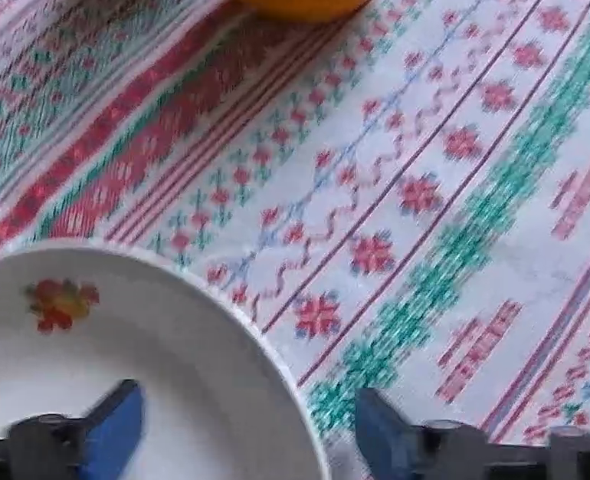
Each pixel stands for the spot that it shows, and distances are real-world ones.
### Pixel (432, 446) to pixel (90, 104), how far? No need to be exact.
about 209 mm

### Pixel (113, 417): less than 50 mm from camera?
no

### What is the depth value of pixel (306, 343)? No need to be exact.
about 184 mm

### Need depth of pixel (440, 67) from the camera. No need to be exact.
about 221 mm

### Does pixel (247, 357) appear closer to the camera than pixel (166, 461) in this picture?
yes

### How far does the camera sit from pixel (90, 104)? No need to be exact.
about 240 mm

